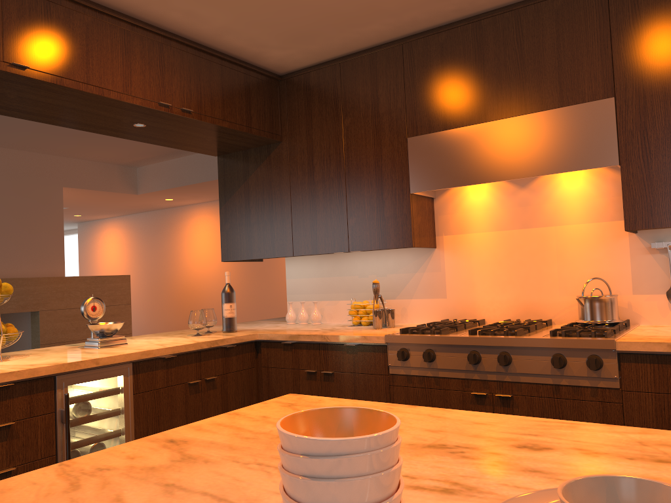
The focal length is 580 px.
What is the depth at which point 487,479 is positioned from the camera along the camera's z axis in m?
0.86

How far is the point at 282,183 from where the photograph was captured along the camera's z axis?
151 inches

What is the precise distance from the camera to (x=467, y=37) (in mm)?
3098

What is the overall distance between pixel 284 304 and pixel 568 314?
6.08 metres

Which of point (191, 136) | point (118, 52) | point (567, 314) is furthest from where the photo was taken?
point (191, 136)

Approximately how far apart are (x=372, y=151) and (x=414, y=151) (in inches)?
11.0

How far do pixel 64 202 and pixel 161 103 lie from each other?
692cm

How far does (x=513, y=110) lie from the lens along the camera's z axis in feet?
9.69

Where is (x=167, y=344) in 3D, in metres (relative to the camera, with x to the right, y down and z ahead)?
(-0.88, 0.49, 3.03)

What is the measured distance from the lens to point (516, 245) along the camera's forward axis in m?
3.24

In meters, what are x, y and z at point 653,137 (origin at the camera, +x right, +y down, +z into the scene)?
(1.42, -0.51, 2.59)

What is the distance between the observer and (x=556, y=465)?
91 cm

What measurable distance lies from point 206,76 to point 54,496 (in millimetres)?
2807

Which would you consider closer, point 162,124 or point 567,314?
point 567,314

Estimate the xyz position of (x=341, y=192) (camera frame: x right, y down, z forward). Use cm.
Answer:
(4, -36, 356)

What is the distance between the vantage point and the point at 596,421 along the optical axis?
240 cm

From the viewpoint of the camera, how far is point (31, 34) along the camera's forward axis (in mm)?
2491

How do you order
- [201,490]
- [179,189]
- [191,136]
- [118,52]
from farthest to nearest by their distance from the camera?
1. [179,189]
2. [191,136]
3. [118,52]
4. [201,490]

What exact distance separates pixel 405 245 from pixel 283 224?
0.91m

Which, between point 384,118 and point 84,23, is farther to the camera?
point 384,118

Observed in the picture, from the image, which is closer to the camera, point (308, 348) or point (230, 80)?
point (308, 348)

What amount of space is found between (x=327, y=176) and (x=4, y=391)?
2091 mm

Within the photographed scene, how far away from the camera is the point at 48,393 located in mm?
2430
